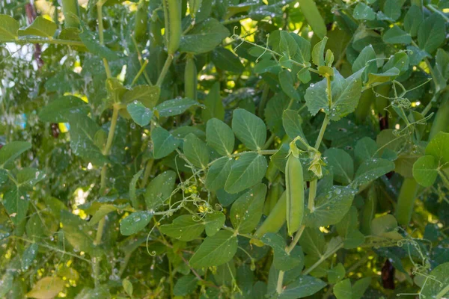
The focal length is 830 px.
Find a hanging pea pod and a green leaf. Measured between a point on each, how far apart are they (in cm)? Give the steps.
Hanging pea pod: pixel (294, 193), depth ≈ 72.7 cm
Green leaf: pixel (339, 96), depth ≈ 74.6 cm
Difference across the image ≈ 9.6 cm
Depth difference = 74.6 - 72.7 = 1.9 cm
Total distance = √(difference across the image² + depth difference²) = √(9.6² + 1.9²) = 9.8 cm
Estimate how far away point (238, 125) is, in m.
0.816
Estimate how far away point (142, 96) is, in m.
0.864
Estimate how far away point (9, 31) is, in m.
0.882
